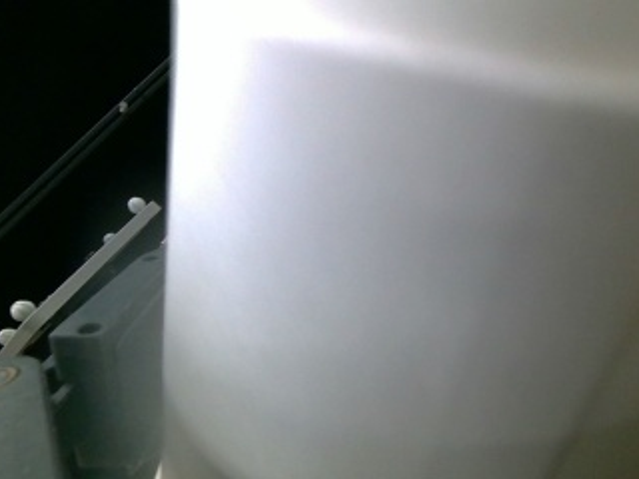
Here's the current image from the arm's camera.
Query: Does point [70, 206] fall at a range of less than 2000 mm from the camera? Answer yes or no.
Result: Yes.
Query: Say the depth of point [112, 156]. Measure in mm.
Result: About 1081 mm.
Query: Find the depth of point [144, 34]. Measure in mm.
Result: About 1121 mm.
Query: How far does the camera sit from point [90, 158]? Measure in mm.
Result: About 1052 mm.
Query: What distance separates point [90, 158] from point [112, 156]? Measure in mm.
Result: About 49 mm.
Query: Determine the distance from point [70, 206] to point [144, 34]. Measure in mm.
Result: About 476 mm.
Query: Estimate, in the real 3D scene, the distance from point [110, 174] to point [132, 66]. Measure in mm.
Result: About 282 mm.
